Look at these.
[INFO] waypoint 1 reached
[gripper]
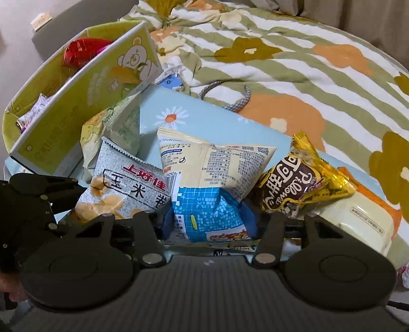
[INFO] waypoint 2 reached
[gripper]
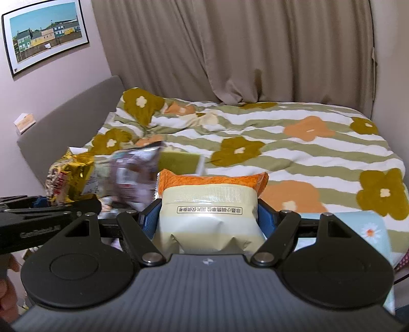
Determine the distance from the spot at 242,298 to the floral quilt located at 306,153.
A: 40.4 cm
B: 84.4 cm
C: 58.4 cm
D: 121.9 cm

B: 84.4 cm

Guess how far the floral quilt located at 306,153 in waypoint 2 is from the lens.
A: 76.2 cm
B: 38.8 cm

A: 76.2 cm

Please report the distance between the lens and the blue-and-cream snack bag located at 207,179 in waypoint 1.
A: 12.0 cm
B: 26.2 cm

A: 12.0 cm

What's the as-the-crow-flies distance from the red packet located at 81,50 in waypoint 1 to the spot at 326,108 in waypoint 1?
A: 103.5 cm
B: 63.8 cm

B: 63.8 cm

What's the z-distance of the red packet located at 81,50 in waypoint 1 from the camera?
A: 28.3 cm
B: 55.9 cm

A: 28.3 cm

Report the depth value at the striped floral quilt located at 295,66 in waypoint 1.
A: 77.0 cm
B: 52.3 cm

B: 52.3 cm

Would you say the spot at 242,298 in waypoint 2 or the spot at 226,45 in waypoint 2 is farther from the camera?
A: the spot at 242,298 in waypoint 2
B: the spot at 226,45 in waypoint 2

B: the spot at 226,45 in waypoint 2

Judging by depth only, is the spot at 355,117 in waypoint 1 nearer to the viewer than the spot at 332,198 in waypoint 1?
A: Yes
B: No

B: No

